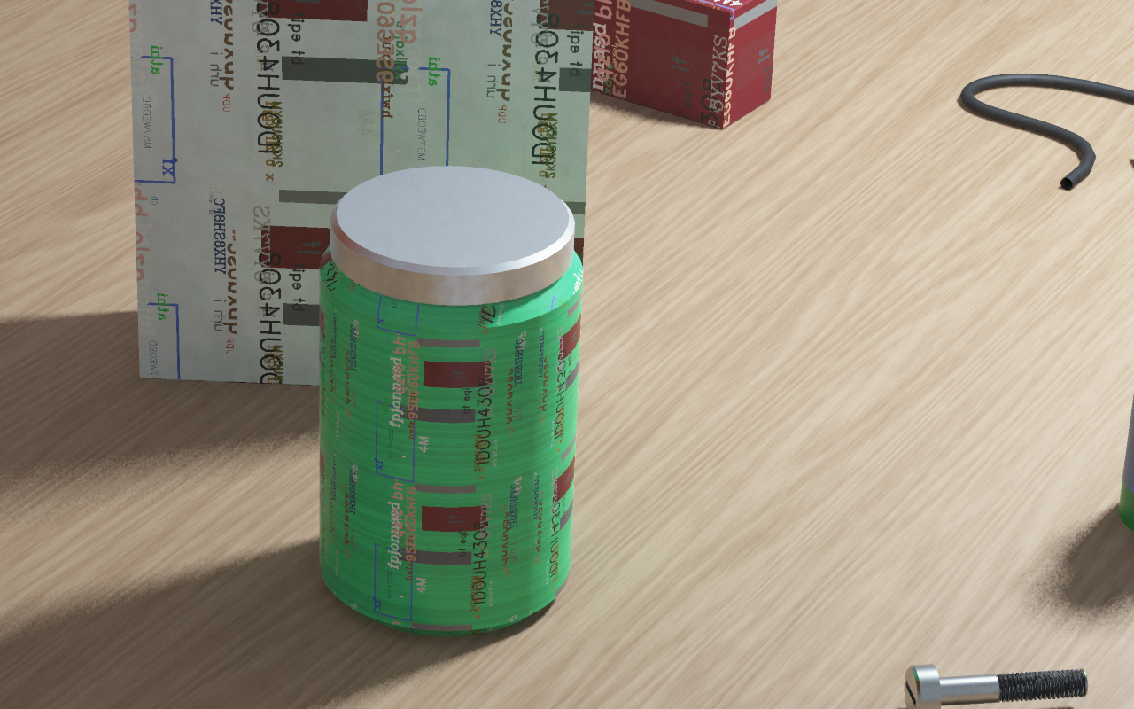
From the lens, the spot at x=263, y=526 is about 1.19 metres away.
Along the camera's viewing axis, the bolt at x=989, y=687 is 1.09 metres out.
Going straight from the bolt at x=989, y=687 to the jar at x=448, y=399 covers 0.21 metres.
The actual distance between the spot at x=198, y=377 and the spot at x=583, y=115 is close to 0.19 metres.
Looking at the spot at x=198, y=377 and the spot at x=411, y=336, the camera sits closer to the spot at x=411, y=336.
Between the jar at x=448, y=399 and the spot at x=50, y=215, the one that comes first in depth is the jar at x=448, y=399.
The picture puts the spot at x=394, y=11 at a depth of 1.21 metres.
